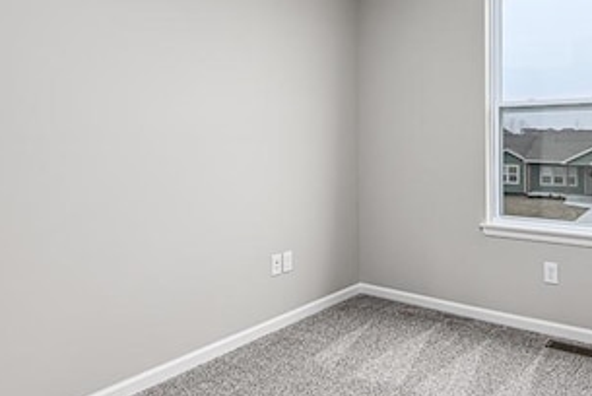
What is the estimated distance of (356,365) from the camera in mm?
2949

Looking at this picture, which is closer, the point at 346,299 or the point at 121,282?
the point at 121,282

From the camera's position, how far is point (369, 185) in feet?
13.3

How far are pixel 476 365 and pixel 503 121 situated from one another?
156 centimetres

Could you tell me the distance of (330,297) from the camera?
3937 mm

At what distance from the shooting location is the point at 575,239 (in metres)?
3.01

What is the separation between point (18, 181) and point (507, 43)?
2858 mm

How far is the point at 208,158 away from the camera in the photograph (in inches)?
120

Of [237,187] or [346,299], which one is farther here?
[346,299]

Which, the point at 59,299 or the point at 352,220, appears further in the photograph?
the point at 352,220

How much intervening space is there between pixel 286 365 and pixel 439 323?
1.12 m

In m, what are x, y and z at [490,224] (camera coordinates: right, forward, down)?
(1.29, 3.39, 0.17)

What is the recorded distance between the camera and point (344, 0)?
12.7 feet

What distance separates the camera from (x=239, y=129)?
3.20 meters

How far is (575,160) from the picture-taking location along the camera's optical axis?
3.09 m

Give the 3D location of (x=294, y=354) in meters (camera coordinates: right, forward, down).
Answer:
(0.02, 3.14, 0.88)

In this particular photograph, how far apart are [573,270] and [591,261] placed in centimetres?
12

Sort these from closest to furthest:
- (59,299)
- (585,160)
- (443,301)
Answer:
(59,299) < (585,160) < (443,301)

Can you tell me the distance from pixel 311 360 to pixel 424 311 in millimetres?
1069

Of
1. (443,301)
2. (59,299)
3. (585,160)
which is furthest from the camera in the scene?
(443,301)

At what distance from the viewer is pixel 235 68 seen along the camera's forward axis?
3131mm

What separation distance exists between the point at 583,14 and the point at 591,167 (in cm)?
93

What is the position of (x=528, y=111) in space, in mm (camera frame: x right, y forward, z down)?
(1521, 3248, -560)
